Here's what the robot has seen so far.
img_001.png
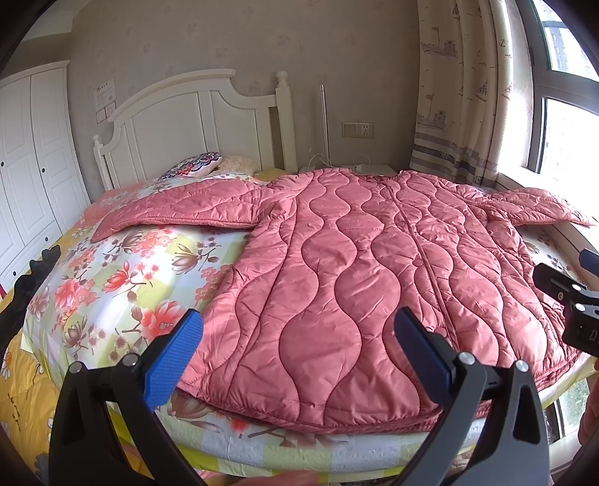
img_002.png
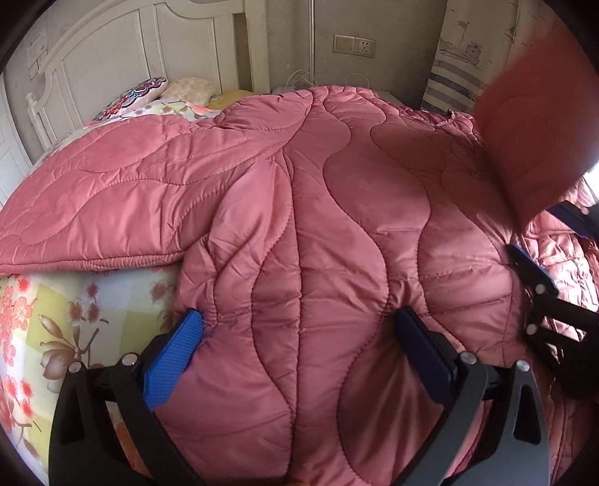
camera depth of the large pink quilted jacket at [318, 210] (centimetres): 14.1
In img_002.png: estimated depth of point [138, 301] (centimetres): 13.2
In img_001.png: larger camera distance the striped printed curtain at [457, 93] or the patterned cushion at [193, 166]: patterned cushion
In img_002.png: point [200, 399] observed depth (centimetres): 7.8
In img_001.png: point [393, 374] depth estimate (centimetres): 17.5
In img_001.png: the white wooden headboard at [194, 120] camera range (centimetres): 117.1
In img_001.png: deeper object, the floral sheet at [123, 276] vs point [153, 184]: point [153, 184]
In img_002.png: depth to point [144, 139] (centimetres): 15.7
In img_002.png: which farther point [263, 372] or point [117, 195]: point [117, 195]
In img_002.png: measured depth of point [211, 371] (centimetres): 8.6
